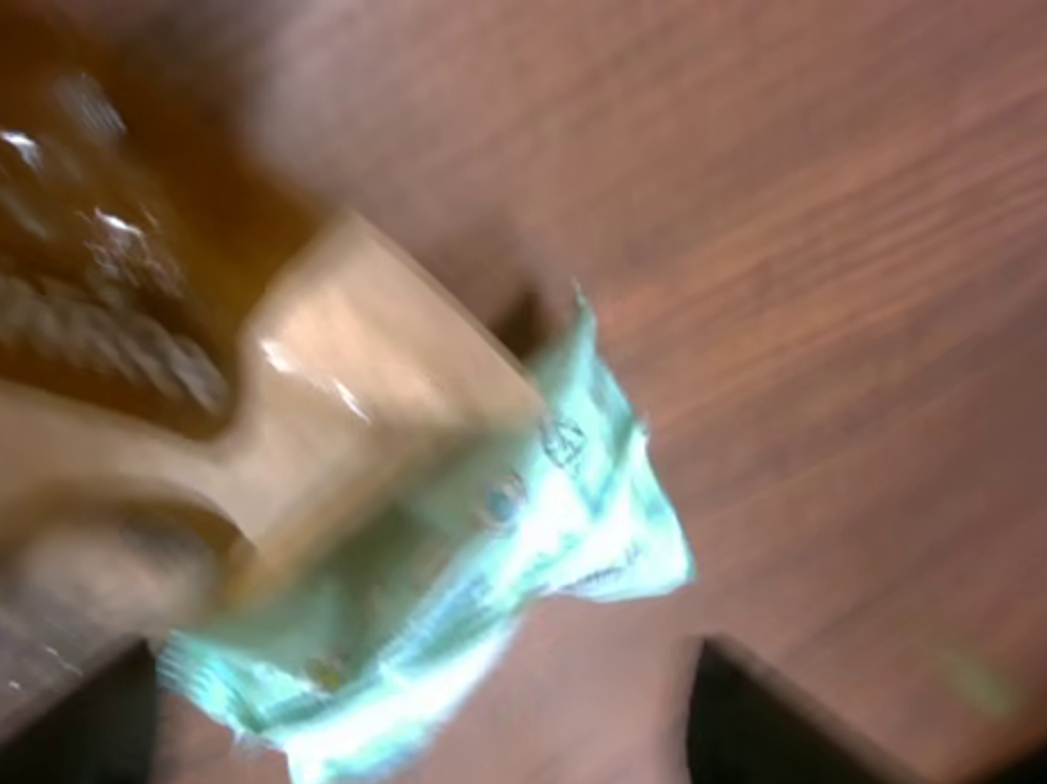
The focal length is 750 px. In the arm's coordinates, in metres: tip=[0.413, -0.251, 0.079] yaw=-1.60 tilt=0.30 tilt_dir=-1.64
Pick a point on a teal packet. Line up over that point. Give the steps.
Teal packet: pixel (458, 574)
Spot straight below the gripper: (301, 405)
Gap right in the picture ≈ 0.018 m
Gap up in the picture ≈ -0.009 m
Picture right, in the arm's axes = (cos(yaw), sin(yaw)) = (cos(-1.60), sin(-1.60)) = (-0.029, -1.000)
Picture up, in the arm's axes = (-sin(yaw), cos(yaw)) = (1.000, -0.029)
Move = gap right × picture right + gap up × picture up = 0.018 × (-0.029, -1.000) + (-0.009) × (1.000, -0.029) = (-0.010, -0.018) m
Goal = tip + move = (0.413, -0.251) + (-0.010, -0.018) = (0.403, -0.269) m
Length of the move = √((-0.010)² + (-0.018)²) = 0.021 m
Lined up already (within 0.02 m)? 0.021 ≥ 0.02, so no
